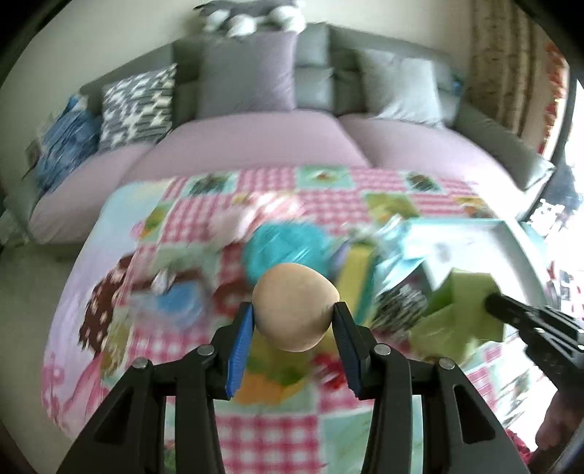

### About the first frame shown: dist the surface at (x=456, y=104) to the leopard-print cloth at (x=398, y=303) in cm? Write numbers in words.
one hundred thirty-seven centimetres

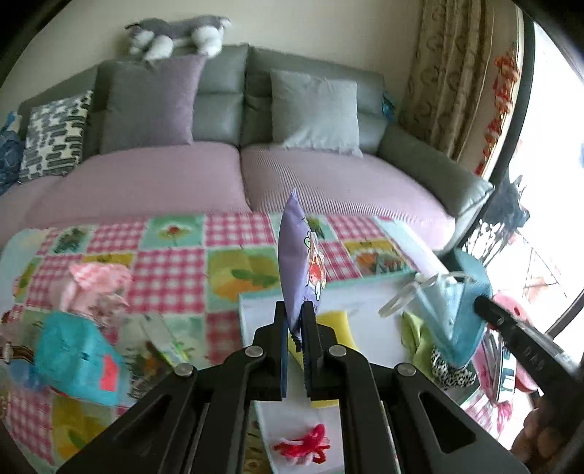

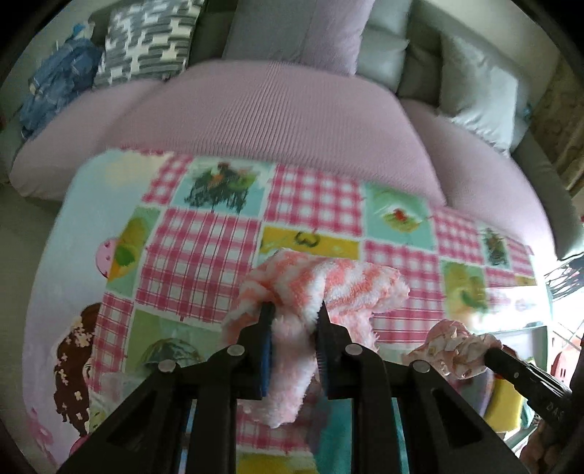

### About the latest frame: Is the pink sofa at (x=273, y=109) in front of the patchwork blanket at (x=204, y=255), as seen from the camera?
nope

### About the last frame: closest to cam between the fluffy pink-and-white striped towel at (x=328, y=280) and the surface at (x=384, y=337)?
the fluffy pink-and-white striped towel at (x=328, y=280)

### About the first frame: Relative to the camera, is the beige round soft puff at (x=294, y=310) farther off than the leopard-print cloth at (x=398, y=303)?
nope

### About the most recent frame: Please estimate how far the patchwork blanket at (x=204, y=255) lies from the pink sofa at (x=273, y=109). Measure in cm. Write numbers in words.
thirty-two centimetres

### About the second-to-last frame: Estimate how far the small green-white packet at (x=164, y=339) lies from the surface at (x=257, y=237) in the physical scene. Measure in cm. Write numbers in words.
twenty-six centimetres

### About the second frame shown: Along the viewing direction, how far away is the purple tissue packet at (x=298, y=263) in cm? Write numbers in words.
twelve centimetres

